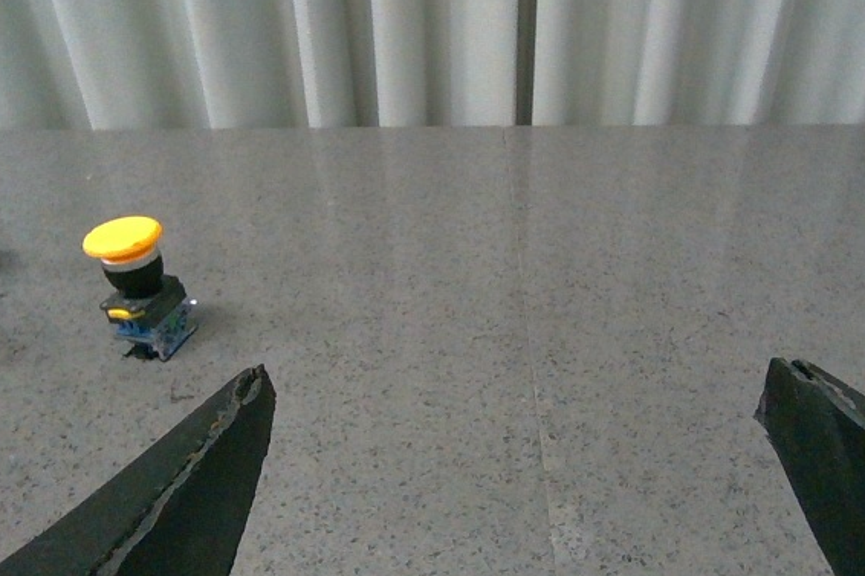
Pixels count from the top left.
How far are the gripper fingertips from the yellow cap at column 123, row 239? Use metres. Answer in a sentence. Answer: Distance from the claw tips to the yellow cap at column 123, row 239 is estimated at 0.286 meters.
